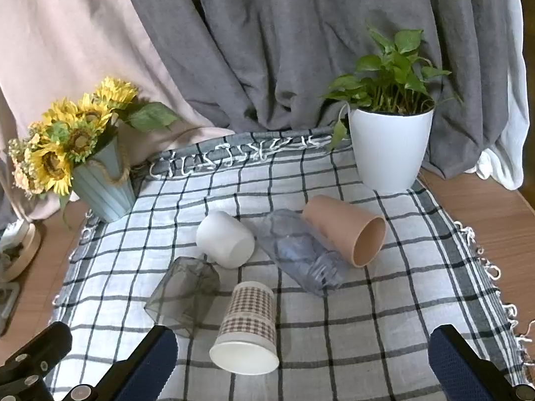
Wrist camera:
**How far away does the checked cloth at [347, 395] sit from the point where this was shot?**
29.3cm

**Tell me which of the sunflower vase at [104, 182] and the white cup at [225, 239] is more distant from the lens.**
The sunflower vase

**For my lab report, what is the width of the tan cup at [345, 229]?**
6.3cm

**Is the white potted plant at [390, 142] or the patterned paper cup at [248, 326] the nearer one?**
The patterned paper cup

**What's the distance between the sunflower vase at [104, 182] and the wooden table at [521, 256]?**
73.2cm

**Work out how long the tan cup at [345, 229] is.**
11.5cm

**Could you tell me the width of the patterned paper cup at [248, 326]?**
5.9cm

